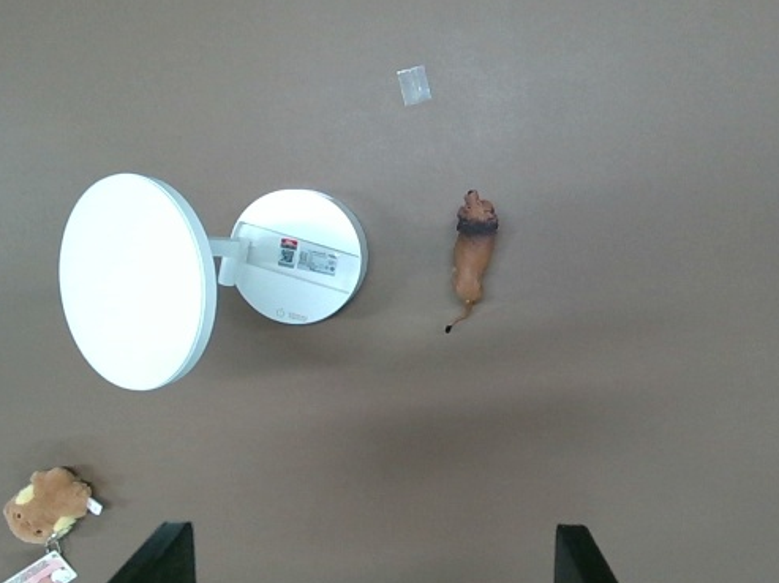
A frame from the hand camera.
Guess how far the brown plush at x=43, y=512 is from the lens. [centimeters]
Approximately 58.1 centimeters
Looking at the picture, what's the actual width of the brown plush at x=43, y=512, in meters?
Approximately 0.078 meters
